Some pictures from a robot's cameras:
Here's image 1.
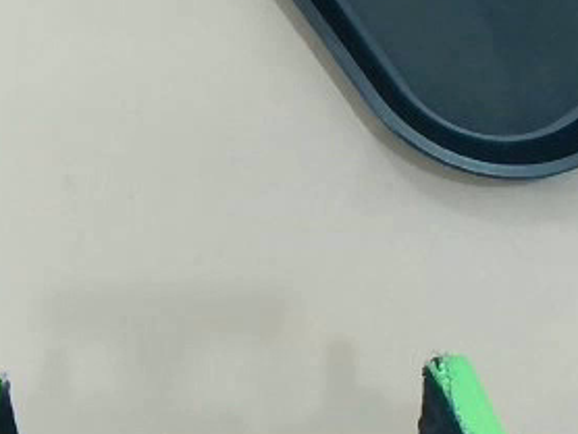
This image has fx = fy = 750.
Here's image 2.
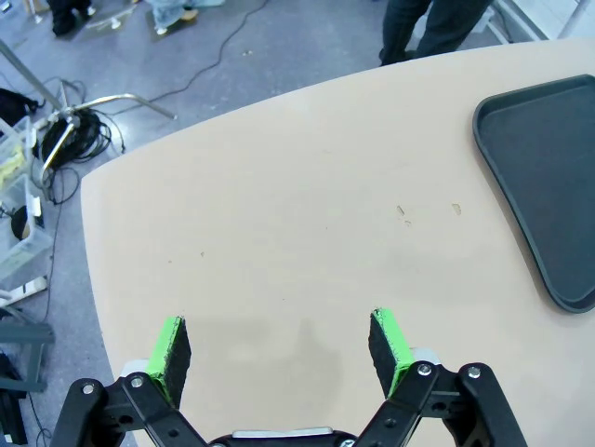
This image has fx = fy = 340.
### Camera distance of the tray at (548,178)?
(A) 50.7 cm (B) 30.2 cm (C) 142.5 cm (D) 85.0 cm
B

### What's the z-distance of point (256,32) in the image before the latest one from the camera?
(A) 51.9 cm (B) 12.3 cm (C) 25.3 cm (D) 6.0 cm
C

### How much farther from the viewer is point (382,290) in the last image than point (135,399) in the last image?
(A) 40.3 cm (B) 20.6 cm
B

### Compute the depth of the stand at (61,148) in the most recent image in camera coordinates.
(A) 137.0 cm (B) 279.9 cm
A

